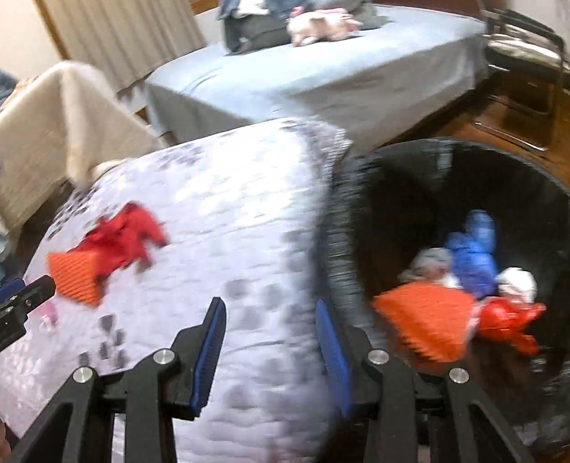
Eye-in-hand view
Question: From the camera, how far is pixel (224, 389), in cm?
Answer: about 18.9 cm

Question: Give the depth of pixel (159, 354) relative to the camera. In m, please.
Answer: about 0.074 m

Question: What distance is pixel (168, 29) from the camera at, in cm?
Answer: about 184.1 cm

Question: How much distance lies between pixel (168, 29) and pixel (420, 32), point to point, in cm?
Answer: about 209.6 cm

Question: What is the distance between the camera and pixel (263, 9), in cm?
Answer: about 104.1 cm

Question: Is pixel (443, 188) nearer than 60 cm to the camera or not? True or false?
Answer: true

